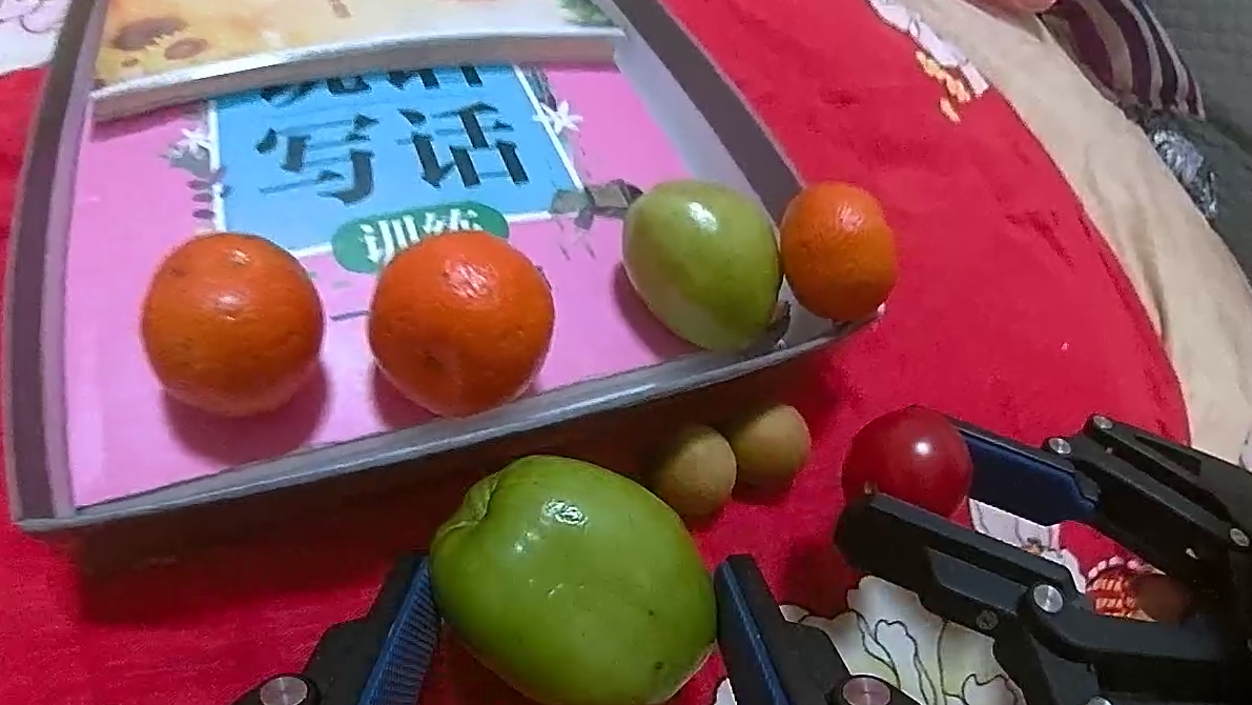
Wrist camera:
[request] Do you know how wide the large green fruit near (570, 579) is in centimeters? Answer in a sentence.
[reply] It measures about 5.0 centimeters.
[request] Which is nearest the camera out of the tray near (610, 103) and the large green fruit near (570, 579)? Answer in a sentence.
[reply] Pretty sure it's the large green fruit.
